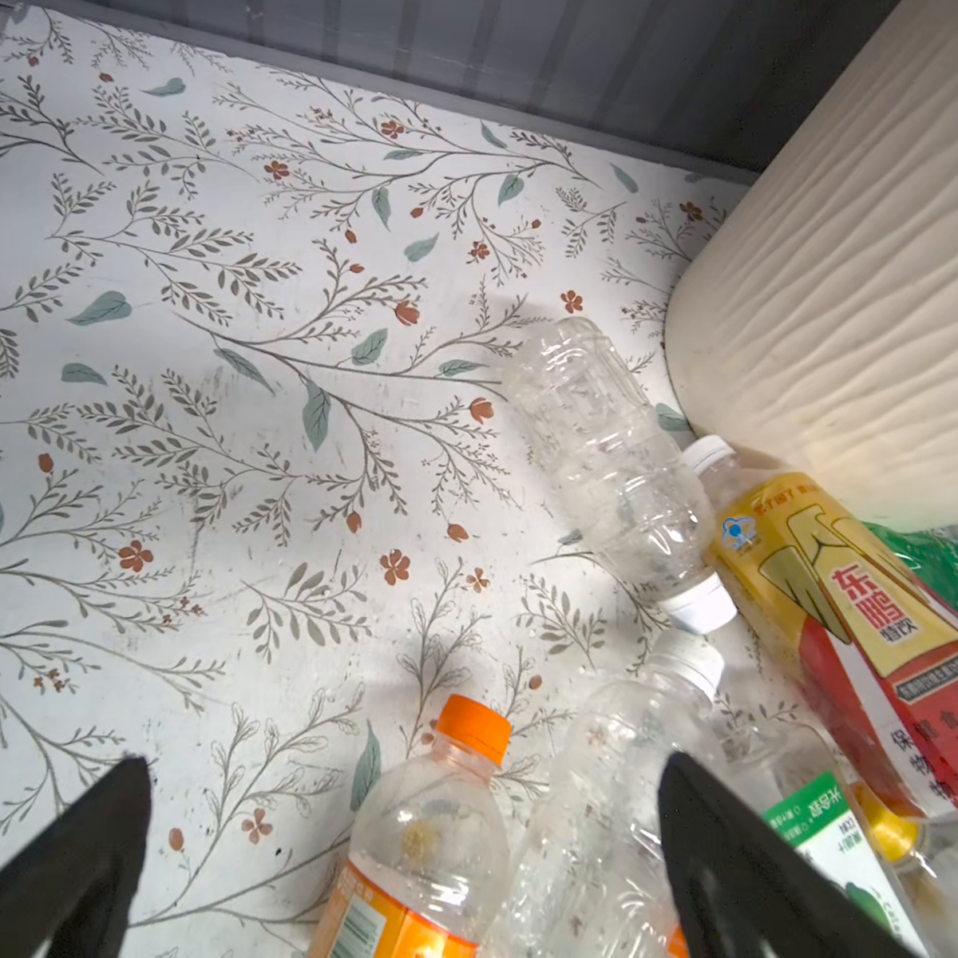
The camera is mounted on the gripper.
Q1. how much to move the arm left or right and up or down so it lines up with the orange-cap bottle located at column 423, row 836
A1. 1.0 cm right and 11.5 cm down to line up with the orange-cap bottle located at column 423, row 836.

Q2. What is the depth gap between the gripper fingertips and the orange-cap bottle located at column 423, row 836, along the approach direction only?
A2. 6.3 cm along the approach axis.

